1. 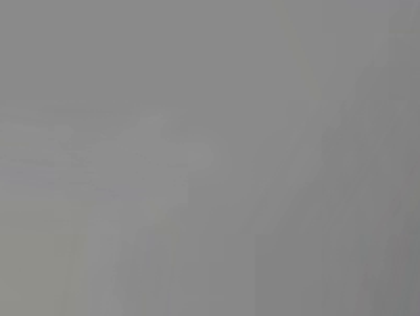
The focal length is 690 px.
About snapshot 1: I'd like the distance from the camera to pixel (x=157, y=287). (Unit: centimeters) 57.4
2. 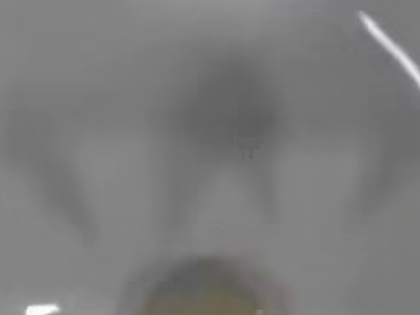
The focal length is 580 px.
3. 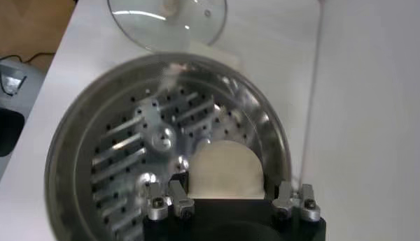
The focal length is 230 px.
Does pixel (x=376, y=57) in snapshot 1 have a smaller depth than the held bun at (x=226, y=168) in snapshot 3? No
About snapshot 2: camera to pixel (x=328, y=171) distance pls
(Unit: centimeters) 30.5
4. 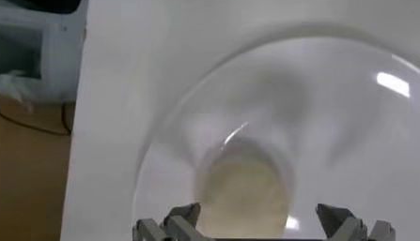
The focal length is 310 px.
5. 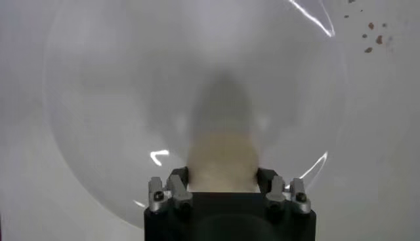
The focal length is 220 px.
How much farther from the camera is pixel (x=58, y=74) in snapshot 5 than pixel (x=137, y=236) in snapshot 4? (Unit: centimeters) 4.6
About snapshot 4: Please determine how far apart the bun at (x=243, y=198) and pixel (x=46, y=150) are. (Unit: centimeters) 96.8
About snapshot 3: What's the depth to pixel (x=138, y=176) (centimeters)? 33.1
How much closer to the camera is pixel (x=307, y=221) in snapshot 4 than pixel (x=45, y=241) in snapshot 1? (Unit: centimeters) 30.2
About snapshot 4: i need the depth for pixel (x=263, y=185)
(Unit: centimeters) 23.6
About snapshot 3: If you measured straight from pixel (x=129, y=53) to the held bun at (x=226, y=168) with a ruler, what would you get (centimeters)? 41.2
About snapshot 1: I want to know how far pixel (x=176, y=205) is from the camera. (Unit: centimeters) 56.9
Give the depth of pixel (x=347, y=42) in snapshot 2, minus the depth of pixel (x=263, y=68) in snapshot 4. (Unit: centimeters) 4.4
